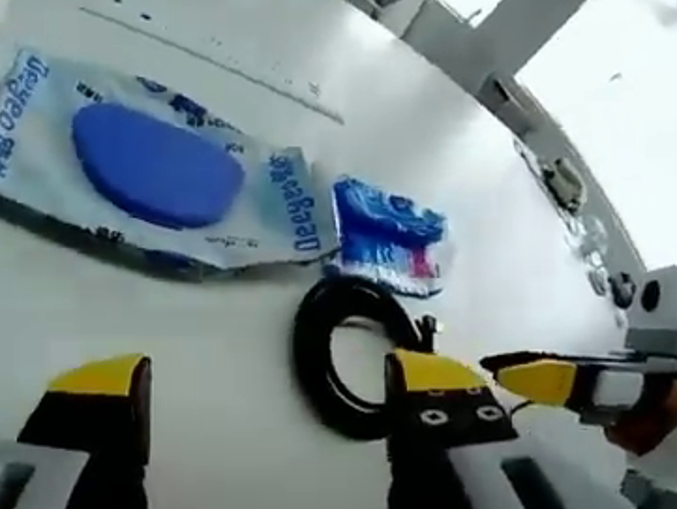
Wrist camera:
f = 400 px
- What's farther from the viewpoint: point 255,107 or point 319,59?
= point 319,59
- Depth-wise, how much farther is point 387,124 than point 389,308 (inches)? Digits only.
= 8.6
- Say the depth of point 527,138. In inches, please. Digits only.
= 89.6
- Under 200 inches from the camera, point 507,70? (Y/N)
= Y
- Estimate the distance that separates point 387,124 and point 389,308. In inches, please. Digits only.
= 11.8
